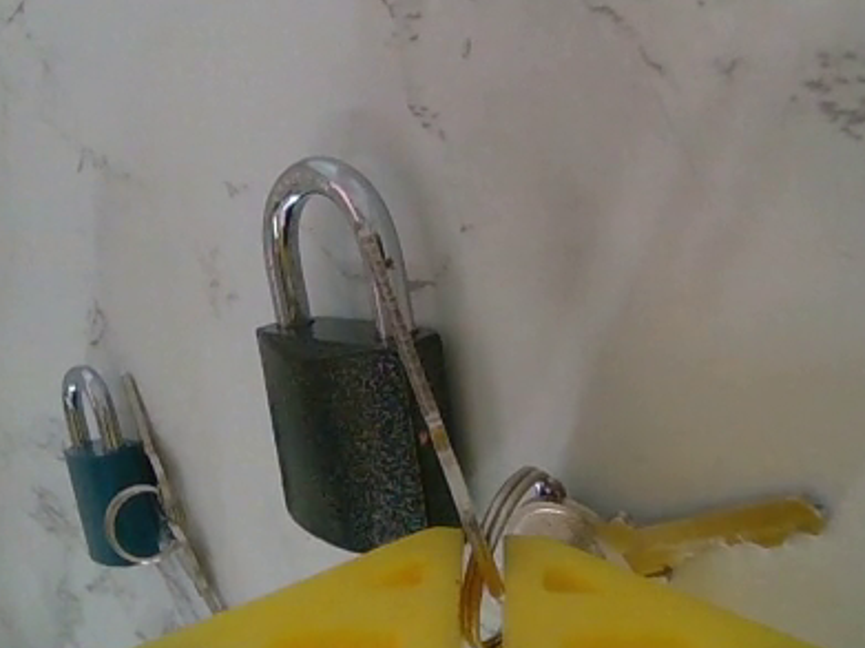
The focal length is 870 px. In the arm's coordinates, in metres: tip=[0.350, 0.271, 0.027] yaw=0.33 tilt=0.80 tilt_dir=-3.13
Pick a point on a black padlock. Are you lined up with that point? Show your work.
Black padlock: pixel (339, 432)
Spot straight below the gripper: (549, 539)
Offset right in the image ~ -0.026 m
Offset up in the image ~ 0.009 m
Image right, in the arm's axes = (cos(yaw), sin(yaw)) = (cos(0.33), sin(0.33)) = (0.946, 0.324)
Image up, in the arm's axes = (-sin(yaw), cos(yaw)) = (-0.324, 0.946)
Move = offset right * image right + offset up * image up = -0.026 * (0.946, 0.324) + 0.009 * (-0.324, 0.946) = (-0.028, 0.000) m
Goal = tip + move = (0.350, 0.271) + (-0.028, 0.000) = (0.322, 0.271) m
Length of the move = sqrt((-0.028)**2 + 0.000**2) = 0.028 m
Lined up (within 0.02 m)? 0.028 >= 0.02, so no
